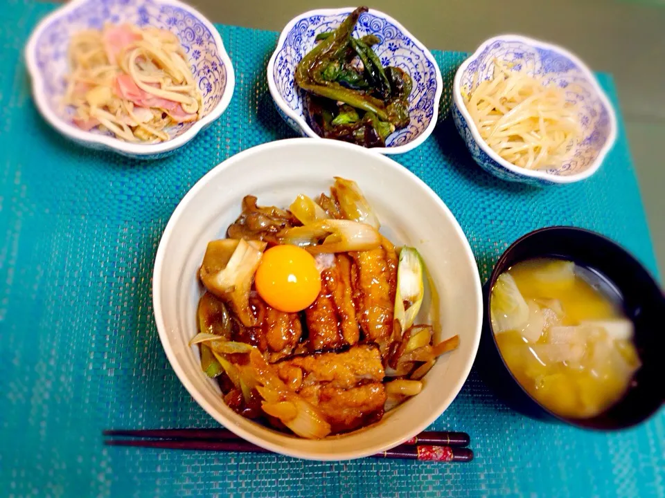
Query: How far from the camera would you say the scalloped edge bowl at (301,120) is (inches)?
Result: 13.0 inches.
Query: 3 inches: is the blue and white bowl at (385,50) wider than that?
Result: Yes.
Query: Next, the distance between the chopstick at (251,447) and the blue and white bowl at (385,50). Give it in inches.
Result: 11.4 inches.
